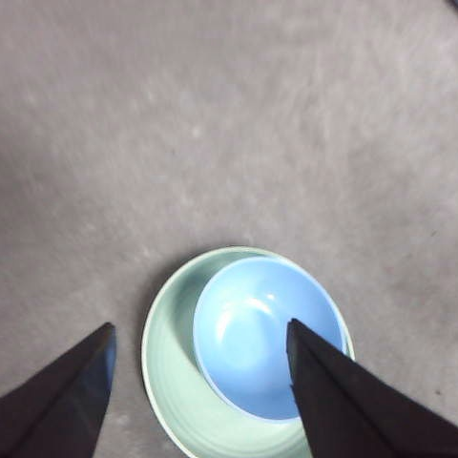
Which way must the blue bowl at x=247, y=304 move, left or right in the image, to line up with the gripper?
=> left
What camera-frame translation would place the green plate at x=207, y=428 exactly where the blue bowl at x=247, y=304 is (left/right, up/down, forward/back)? In inches, please.
=> 1.6 inches right; 3.8 inches up; 2.1 inches forward
